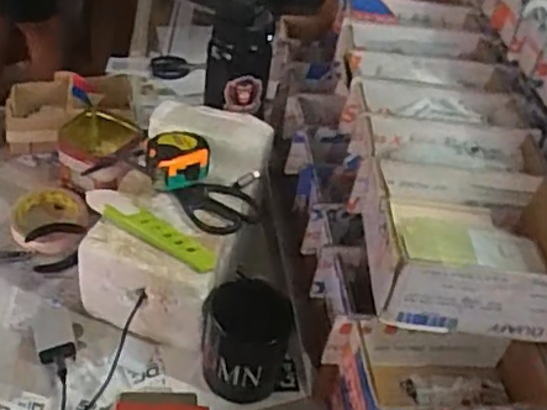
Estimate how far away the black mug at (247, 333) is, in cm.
69.2
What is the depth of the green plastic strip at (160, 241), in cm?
71.7
